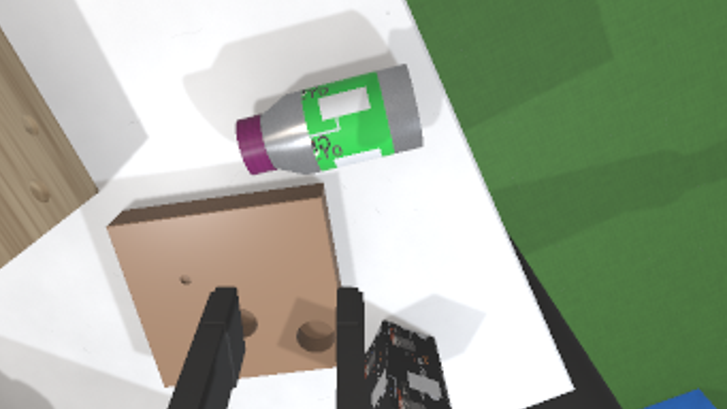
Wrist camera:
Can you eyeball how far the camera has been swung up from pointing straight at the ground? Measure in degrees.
21°
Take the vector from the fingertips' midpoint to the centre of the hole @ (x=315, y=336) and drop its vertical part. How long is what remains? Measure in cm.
10.1 cm
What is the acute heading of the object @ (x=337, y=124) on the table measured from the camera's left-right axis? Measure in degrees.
14°
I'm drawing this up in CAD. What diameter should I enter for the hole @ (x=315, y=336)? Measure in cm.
2.4 cm
